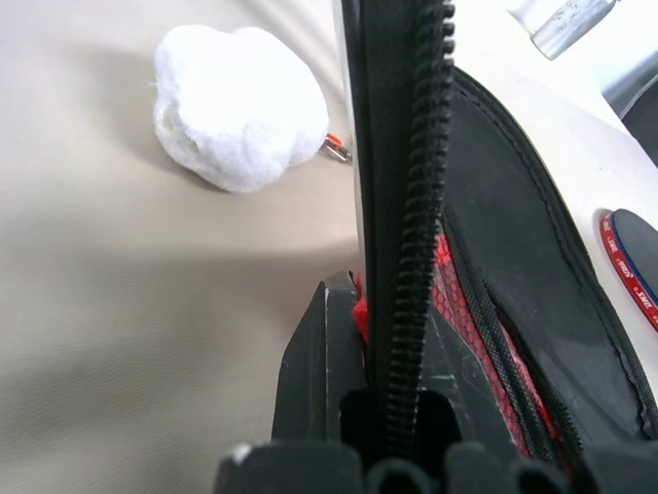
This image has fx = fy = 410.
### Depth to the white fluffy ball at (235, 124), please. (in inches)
Maybe 5.6 inches.

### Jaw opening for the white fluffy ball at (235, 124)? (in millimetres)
About 66 millimetres, judging by the image.

